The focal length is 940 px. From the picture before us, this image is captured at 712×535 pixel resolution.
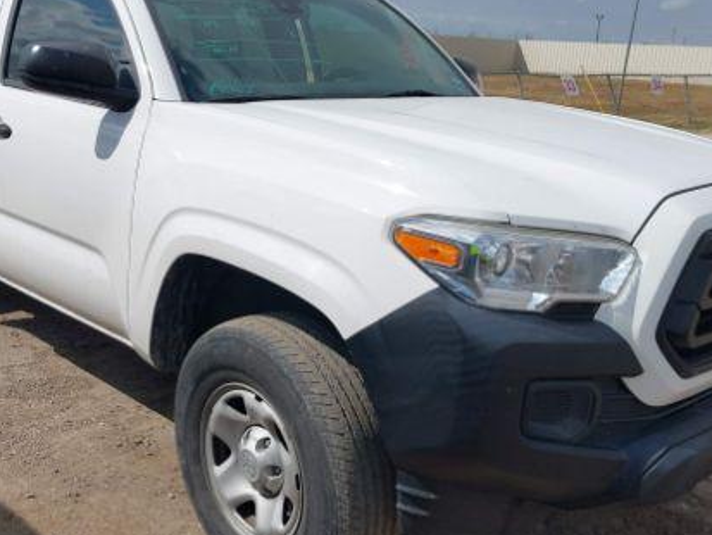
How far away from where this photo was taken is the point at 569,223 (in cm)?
233

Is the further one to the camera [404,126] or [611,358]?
[404,126]

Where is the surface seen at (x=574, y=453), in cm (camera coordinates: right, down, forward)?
(52, 44, 226)

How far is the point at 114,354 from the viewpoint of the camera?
4682 millimetres

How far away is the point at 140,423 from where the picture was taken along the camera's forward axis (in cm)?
392

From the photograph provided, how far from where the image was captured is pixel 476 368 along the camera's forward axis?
85.6 inches

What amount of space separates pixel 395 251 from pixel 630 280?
22.6 inches

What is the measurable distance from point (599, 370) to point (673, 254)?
1.17 feet

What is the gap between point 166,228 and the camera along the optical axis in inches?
115

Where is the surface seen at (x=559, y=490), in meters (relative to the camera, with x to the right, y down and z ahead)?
(0.49, 0.54, 2.29)

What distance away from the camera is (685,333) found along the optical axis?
7.83ft

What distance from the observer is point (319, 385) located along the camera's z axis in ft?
8.06

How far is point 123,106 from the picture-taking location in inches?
125

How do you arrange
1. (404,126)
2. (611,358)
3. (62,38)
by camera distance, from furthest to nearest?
(62,38) > (404,126) > (611,358)

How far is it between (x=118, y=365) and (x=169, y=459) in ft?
3.51

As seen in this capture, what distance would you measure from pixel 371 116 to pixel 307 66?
0.67m

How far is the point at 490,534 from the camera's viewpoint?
2.43 meters

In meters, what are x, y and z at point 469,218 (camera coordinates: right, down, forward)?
(0.27, -0.12, 2.28)

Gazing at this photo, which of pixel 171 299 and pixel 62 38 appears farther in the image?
pixel 62 38

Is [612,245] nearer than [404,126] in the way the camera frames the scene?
Yes

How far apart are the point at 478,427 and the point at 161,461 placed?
1.79 m

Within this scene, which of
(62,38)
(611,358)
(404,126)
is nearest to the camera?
(611,358)

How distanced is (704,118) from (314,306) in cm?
2235
